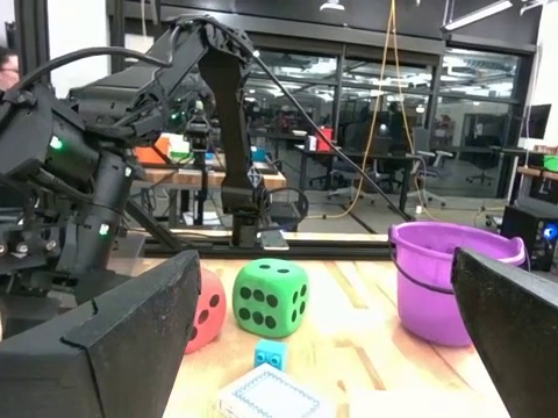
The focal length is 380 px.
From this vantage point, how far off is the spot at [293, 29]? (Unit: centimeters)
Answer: 433.8 centimeters
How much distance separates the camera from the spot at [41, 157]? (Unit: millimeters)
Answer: 273 millimeters
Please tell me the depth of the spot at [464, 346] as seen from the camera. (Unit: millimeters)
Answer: 479 millimeters
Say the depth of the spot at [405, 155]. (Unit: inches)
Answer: 155.8 inches
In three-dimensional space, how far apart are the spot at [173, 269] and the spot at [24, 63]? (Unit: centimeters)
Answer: 70.3 centimeters
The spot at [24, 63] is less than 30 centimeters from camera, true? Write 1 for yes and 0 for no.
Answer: 0
